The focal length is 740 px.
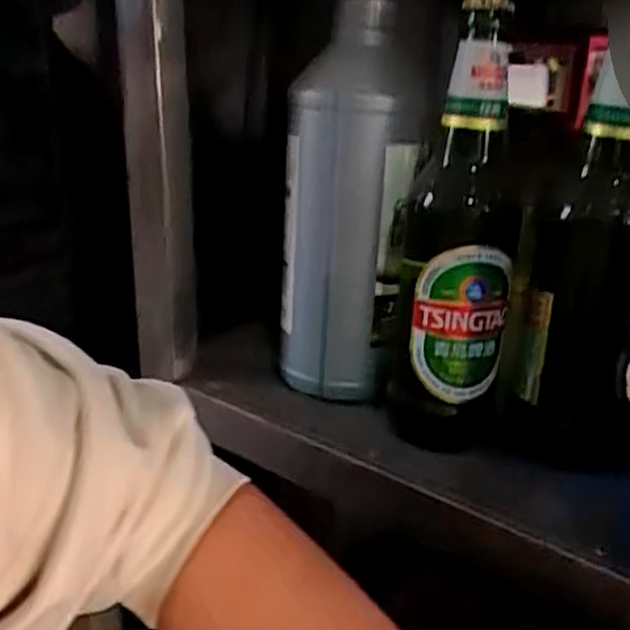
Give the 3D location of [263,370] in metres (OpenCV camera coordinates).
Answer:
(-0.039, 0.042, 0.569)

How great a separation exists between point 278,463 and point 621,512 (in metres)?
0.214

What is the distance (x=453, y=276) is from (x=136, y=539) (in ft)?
0.722

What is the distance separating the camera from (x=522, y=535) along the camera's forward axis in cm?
39.1

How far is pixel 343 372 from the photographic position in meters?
0.518

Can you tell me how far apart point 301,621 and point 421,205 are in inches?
9.40

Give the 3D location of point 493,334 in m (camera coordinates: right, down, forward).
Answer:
(0.106, 0.012, 0.439)

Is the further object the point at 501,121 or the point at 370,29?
the point at 370,29

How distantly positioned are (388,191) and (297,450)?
0.179m

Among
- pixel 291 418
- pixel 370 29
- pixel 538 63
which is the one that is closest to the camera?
pixel 370 29

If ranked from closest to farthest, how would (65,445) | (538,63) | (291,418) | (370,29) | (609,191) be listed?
(65,445)
(609,191)
(370,29)
(291,418)
(538,63)

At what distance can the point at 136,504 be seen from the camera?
1.109 ft

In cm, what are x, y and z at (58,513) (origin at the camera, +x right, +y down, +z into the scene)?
(-10.4, 8.0, 30.3)

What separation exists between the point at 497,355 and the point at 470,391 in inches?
1.13

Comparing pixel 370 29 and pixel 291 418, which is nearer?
pixel 370 29

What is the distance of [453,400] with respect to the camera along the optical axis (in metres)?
0.448

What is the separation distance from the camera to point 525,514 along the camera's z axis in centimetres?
39.8

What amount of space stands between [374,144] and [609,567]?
277 mm

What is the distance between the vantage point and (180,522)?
14.29 inches

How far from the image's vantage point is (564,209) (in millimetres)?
412

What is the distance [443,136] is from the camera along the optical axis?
433 millimetres

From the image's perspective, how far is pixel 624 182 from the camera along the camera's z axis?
0.393 m

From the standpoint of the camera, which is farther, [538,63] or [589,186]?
[538,63]
